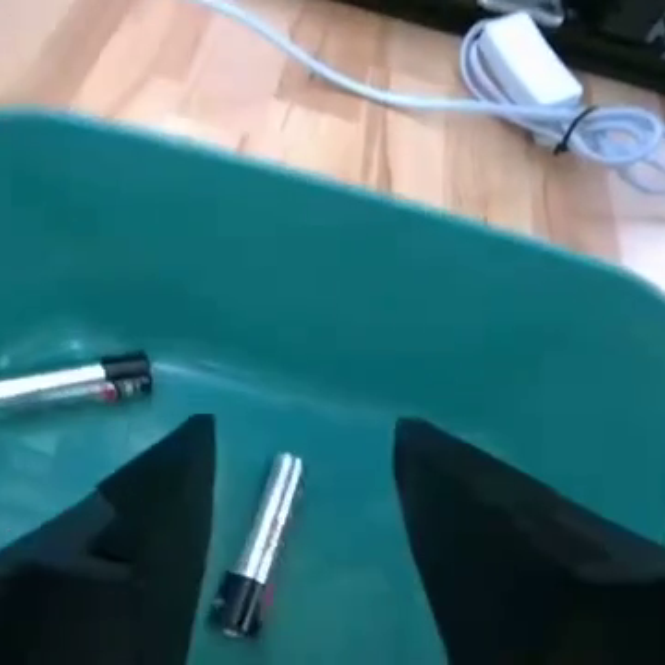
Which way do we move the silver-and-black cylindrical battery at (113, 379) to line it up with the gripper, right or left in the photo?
right
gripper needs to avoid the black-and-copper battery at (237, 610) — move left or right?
right
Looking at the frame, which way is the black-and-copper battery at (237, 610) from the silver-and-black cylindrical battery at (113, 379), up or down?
down
